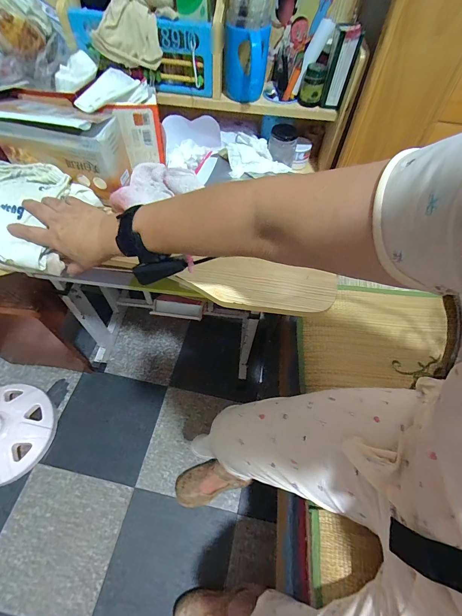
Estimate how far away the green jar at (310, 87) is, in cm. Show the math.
Edges: (319, 62), (306, 107)
True span: about 7.9 cm
Span in the image = sqrt((319 - 306)^2 + (107 - 62)^2) = 47 px
Focal length: about 290 px
Distance = focal length * true span / span in the image = 290 * 7.9 / 47 = 48.7 cm
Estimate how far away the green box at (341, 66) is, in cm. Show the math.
Edges: (351, 24), (331, 109)
True span: about 14.1 cm
Span in the image = sqrt((351 - 331)^2 + (109 - 24)^2) = 87 px
Distance = focal length * true span / span in the image = 290 * 14.1 / 87 = 47.0 cm
